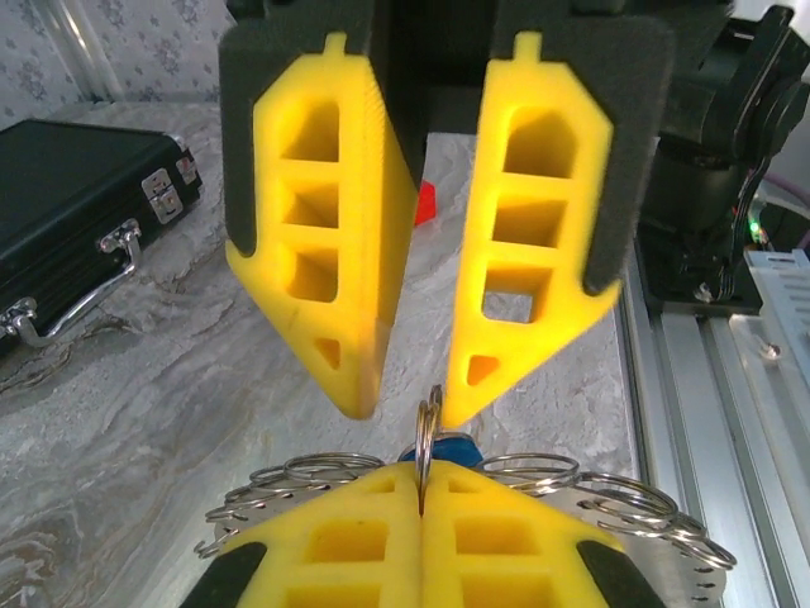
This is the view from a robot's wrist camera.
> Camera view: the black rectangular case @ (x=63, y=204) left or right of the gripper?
Left.
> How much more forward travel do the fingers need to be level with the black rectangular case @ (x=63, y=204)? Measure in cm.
27.7 centimetres.
